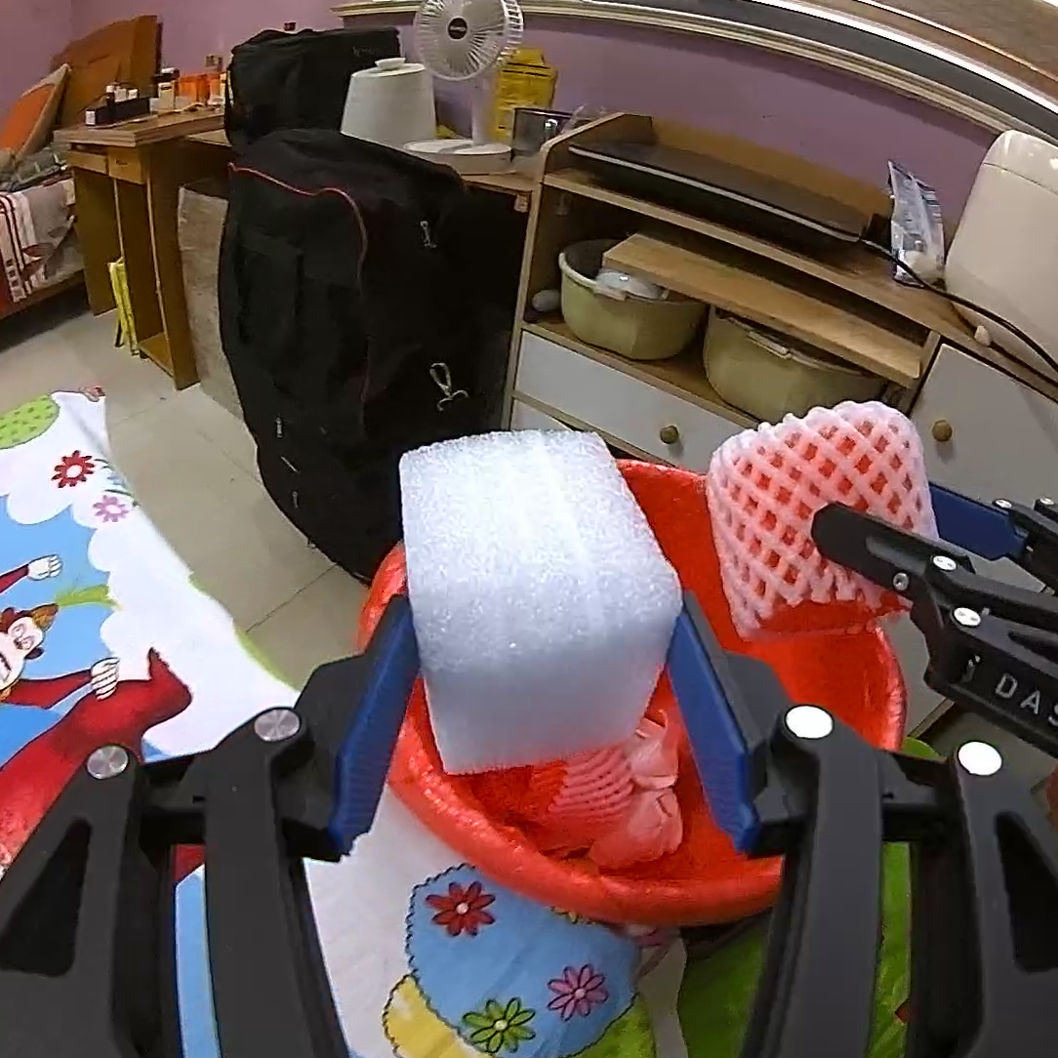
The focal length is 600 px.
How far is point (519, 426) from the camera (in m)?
0.889
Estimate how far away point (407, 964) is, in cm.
16.0
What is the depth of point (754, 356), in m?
0.619
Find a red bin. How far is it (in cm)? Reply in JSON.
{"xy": [644, 885], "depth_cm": 16.7}
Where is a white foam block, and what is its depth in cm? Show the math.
Pixel: (537, 598)
Edge pixels: (412, 616), (673, 571)
Size in pixels = sqrt((673 - 412)^2 + (616 - 571)^2) = 265 px
Actual size ≈ 5.1 cm
Distance from the camera = focal length * actual size / size in pixels = 600 * 5.1 / 265 = 11.5 cm
